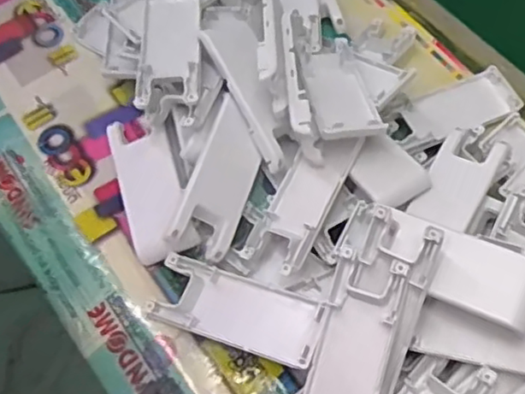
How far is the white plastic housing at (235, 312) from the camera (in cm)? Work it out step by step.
Endpoints: (147, 307), (310, 362)
True size ≈ 9.9 cm
Apparent size = √((310 − 147)² + (362 − 307)²) = 172 px
Focal length ≈ 650 px
Distance from the camera = focal length × true size / apparent size = 650 × 9.9 / 172 = 37.4 cm
